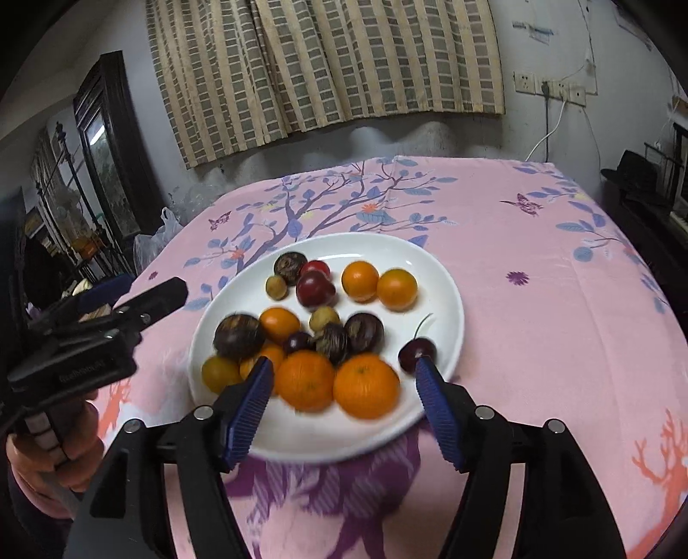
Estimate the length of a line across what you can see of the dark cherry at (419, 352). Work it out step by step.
Real span ≈ 2.8 cm
Edge pixels: (400, 363), (434, 344)
Apparent span = √((434 − 400)² + (363 − 344)²) = 39 px
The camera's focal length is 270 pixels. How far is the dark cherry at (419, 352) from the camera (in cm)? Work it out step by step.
Depth = focal length × real span / apparent span = 270 × 2.8 / 39 = 19.4 cm
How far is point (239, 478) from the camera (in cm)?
15.9
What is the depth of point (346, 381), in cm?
16.5
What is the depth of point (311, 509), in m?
0.136
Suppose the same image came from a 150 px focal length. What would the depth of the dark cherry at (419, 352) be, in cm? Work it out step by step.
Depth = focal length × real span / apparent span = 150 × 2.8 / 39 = 10.8 cm
